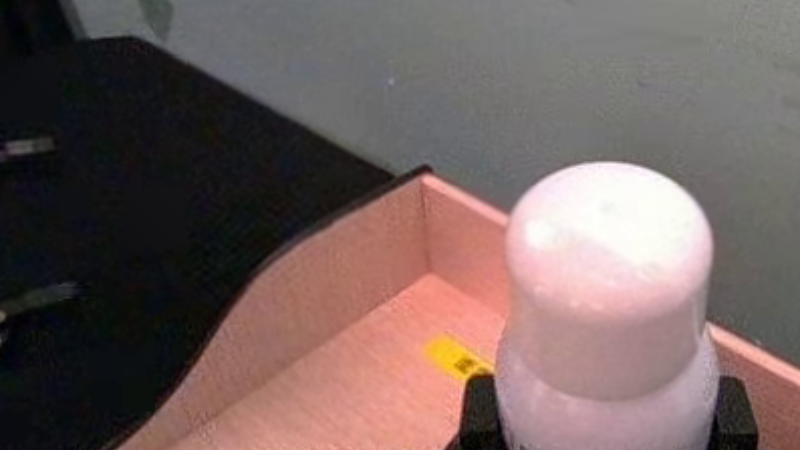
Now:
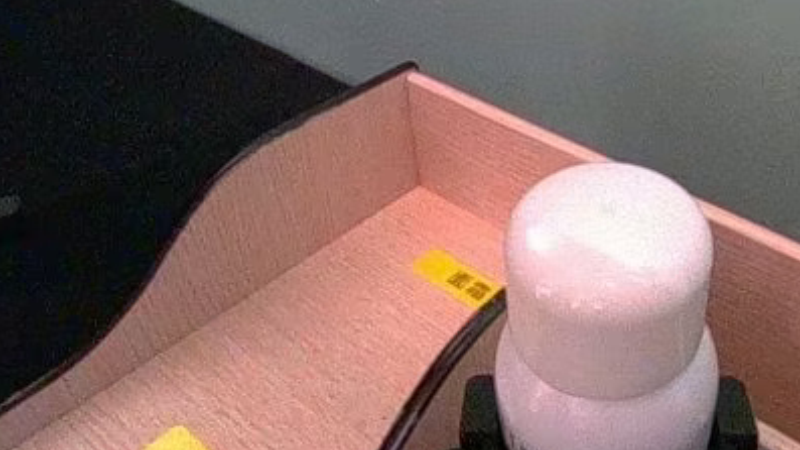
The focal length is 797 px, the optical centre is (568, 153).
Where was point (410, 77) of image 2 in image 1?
[425, 180]
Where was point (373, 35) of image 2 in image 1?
[386, 114]
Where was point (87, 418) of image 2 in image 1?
out of view
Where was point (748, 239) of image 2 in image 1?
[717, 343]
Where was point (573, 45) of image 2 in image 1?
[571, 137]
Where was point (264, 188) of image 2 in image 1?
[295, 282]
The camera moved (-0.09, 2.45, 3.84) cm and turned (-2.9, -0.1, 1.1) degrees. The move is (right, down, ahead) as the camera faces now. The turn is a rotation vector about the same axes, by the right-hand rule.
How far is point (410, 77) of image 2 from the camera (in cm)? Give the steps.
Match in image 1: (425, 180)
Lens distortion: small
With the camera's turn undone = (425, 180) rotated by (2.9, 0.1, -1.1) degrees = (427, 142)
Shift in y = 142 - 77 = 65 px
Pixels from centre = 142 - 153 = -11 px
Depth = (focal length * move down - pixels from centre * move ahead) / shift = (797 * 2.45 - (-11) * 3.84) / 65 = (1952.65 - (-42.24)) / 65 = 1994.89 / 65 = 30.7 cm
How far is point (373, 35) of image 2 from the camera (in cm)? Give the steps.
Match in image 1: (386, 114)
Lens distortion: small
With the camera's turn undone = (386, 114) rotated by (2.9, 0.1, -1.1) degrees = (386, 77)
Shift in y = 77 - 35 = 42 px
Pixels from centre = 77 - 153 = -76 px
Depth = (focal length * move down - pixels from centre * move ahead) / shift = (797 * 2.45 - (-76) * 3.84) / 42 = (1952.65 - (-291.84)) / 42 = 2244.49 / 42 = 53.4 cm
